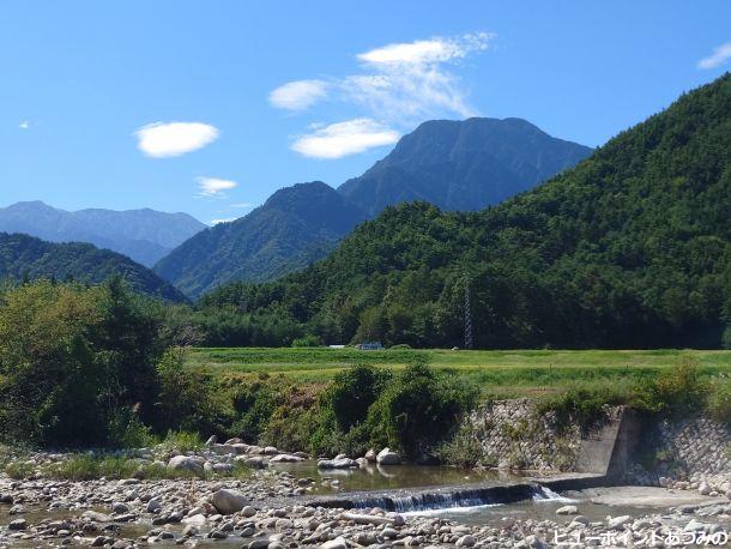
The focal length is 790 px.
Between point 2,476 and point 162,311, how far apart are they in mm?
19366

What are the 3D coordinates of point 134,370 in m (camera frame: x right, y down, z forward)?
(-13.48, 5.64, 46.00)

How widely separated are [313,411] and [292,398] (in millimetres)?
2854

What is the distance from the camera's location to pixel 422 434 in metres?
38.6

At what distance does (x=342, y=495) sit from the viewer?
88.9 feet

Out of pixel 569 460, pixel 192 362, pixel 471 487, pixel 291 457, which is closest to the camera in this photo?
pixel 471 487

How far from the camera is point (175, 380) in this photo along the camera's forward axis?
45938mm

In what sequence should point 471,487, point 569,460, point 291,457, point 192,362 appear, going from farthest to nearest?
point 192,362, point 291,457, point 569,460, point 471,487

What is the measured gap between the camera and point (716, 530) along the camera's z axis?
21297 mm

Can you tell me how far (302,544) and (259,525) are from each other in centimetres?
267

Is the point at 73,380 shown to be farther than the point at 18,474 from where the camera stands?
Yes

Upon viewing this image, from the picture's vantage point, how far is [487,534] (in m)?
21.9

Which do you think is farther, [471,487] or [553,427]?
[553,427]

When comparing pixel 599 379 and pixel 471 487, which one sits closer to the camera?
pixel 471 487

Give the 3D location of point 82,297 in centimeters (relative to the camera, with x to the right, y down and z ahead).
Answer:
(-1627, 134, 4519)

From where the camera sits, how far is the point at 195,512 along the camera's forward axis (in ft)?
80.3

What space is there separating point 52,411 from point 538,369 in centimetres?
2649

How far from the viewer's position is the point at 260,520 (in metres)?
23.5

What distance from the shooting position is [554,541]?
20984 mm

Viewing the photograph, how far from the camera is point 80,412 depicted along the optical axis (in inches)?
1481

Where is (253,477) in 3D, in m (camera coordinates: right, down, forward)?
(-4.64, 8.40, 32.56)

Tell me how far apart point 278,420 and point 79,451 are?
42.9 feet

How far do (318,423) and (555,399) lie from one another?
46.5 feet
